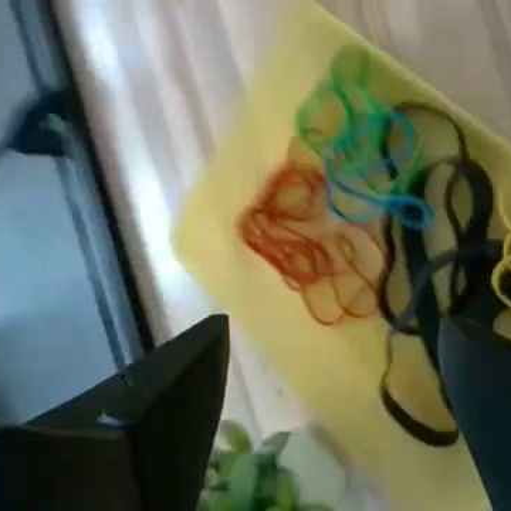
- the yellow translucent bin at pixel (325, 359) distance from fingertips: 24.3 centimetres
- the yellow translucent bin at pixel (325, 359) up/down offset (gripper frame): down 13.3 centimetres
